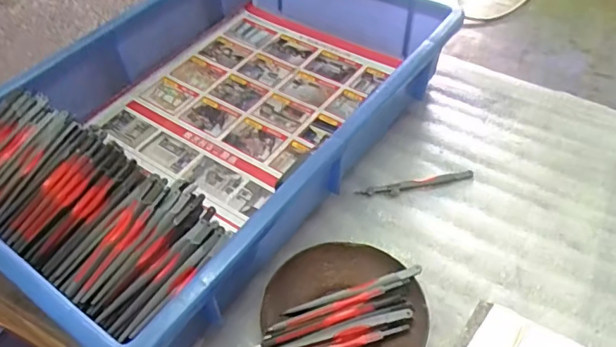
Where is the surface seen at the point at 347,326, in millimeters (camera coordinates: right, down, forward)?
(27, 105, 347)

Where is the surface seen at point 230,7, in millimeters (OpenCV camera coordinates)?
(-93, -197, 609)

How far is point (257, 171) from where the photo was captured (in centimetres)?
46.3

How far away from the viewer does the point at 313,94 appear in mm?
530

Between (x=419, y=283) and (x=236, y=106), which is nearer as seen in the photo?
(x=419, y=283)

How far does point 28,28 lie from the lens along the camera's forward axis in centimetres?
153.2

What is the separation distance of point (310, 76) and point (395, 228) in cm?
21.1

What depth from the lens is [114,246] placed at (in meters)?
0.36

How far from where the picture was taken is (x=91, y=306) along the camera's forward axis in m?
0.35

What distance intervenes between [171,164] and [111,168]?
0.286 feet

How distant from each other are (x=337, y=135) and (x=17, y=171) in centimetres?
25.5

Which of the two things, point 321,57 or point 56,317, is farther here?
point 321,57

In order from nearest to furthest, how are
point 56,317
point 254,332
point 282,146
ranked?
1. point 56,317
2. point 254,332
3. point 282,146

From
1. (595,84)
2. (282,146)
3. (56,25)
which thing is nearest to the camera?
(282,146)

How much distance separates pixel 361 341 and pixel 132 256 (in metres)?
0.17

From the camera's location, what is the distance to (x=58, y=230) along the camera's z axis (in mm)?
373

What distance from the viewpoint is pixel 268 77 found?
1.803ft

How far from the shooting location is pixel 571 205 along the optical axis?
42.8 cm

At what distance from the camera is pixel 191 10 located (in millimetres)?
564

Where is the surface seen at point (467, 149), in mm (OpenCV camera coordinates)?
(148, -22, 473)

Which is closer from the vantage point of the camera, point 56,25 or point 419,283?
point 419,283

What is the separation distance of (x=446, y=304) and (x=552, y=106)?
0.827 feet

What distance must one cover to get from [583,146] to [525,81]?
3.78 inches
